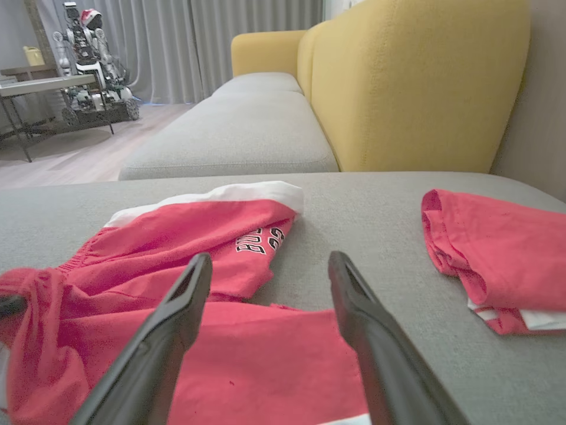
Give me the depth of the point at (78, 31). Measure in inches. Digits only.
96.6
Estimate the real-world distance between the point at (315, 285) and the point at (175, 107). Measure in inches. Digits only.
145.9
How far away from the viewer does the point at (261, 78) sit (inches)? Digits only.
81.8
Would you say the point at (175, 107) sits under 55 inches away from the camera? Reply YES or NO.
NO
What's the camera's distance to the point at (217, 321) (inches)? Digits only.
7.8
